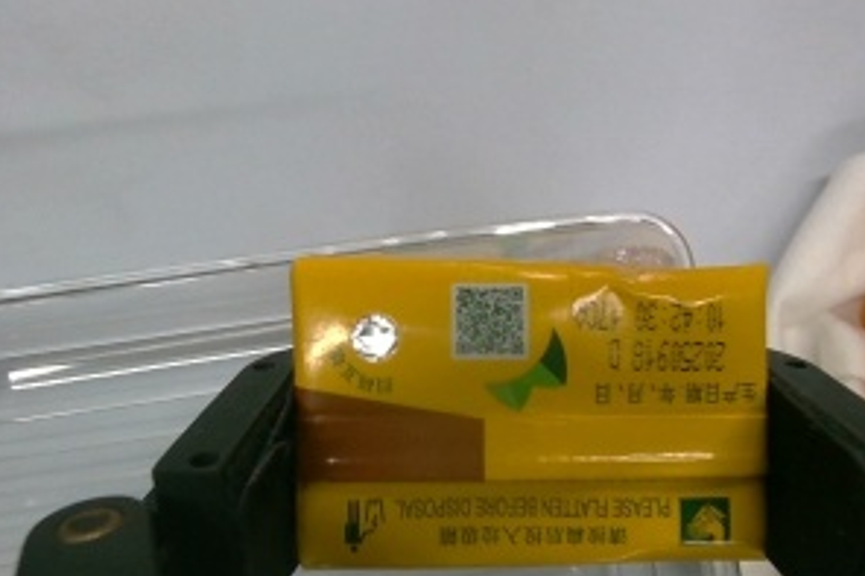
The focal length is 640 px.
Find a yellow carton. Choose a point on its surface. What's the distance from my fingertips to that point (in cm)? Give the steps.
Where the fingertips would meet: pixel (515, 390), depth ~ 11.4 cm
Yellow carton: pixel (533, 410), depth ~ 8.2 cm
Forward = object depth - fingertip depth = 8.2 - 11.4 = -3.2 cm
Right of the fingertips ~ 0.0 cm
Down from the fingertips ~ 0.1 cm
Distance = sqrt(forward**2 + right**2 + down**2) = sqrt((-3.2)**2 + 0.0**2 + 0.1**2) = 3.2 cm
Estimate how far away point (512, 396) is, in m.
0.08
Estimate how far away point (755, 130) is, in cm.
20.8
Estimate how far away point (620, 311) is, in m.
0.08
